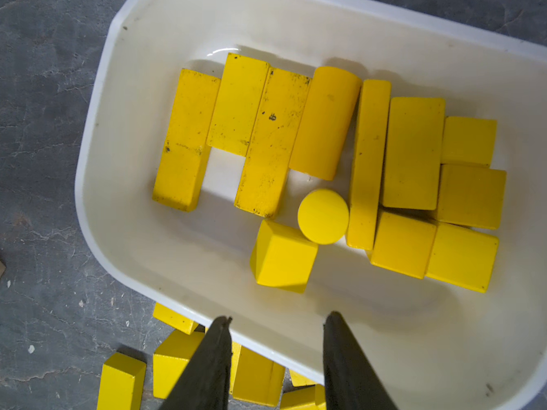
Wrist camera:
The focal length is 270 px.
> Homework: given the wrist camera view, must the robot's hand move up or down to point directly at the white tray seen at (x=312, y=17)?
up
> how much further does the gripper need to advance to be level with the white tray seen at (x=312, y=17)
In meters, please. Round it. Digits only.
0.10
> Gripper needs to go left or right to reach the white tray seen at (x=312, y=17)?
right
